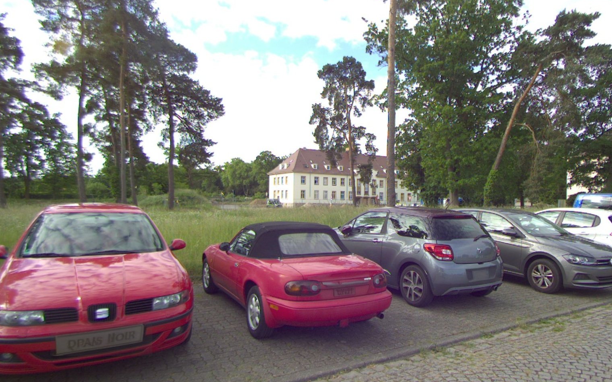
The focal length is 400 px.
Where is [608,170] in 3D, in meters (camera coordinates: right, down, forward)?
(36.31, -2.36, 45.23)

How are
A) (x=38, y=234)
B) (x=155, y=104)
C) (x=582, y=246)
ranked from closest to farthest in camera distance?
(x=38, y=234), (x=582, y=246), (x=155, y=104)

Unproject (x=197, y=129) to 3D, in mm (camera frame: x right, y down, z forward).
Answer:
(-12813, -7010, 48006)

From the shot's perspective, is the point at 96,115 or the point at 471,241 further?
the point at 96,115

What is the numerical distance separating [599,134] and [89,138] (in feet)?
194

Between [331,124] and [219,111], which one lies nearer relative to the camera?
[219,111]

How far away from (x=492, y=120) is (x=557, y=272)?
45.9m

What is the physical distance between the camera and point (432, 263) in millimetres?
5635

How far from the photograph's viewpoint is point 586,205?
375 inches

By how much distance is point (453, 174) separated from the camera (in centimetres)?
4355

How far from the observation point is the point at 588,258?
6.64m

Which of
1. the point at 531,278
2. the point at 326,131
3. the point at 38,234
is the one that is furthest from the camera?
the point at 326,131

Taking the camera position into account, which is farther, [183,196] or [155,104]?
[183,196]

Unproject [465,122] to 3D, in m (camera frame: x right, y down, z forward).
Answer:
(18.28, -7.57, 44.24)

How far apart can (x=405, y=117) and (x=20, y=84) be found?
55064 millimetres

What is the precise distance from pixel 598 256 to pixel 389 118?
15804mm

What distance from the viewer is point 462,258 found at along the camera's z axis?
225 inches

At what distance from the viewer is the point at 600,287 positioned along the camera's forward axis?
7.04 metres

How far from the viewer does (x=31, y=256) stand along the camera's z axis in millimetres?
3987

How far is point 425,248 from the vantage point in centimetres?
578

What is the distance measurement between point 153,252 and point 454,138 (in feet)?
138

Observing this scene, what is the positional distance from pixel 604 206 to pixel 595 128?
45748mm

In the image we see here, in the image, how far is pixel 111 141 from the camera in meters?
47.8
